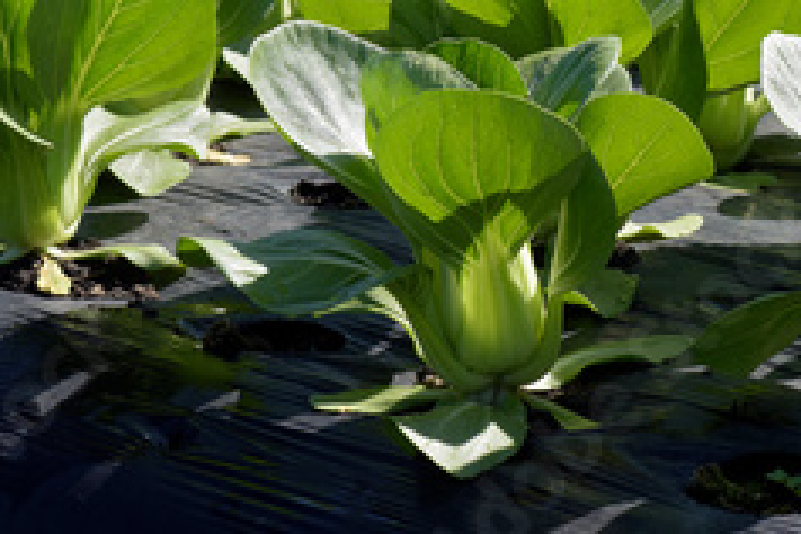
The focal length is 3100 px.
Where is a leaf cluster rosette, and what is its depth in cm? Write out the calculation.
Pixel: (468, 217)
Opposite edges: (305, 21), (583, 420)
Span in the image = √((583 − 305)² + (420 − 21)²) = 486 px
True span ≈ 20.4 cm
Depth = focal length × true span / span in the image = 3100 × 20.4 / 486 = 130.1 cm
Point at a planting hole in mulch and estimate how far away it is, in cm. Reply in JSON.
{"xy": [772, 484], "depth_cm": 127.9}
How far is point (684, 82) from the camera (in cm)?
142.5
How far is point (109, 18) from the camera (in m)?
1.384
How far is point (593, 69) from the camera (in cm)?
131.1
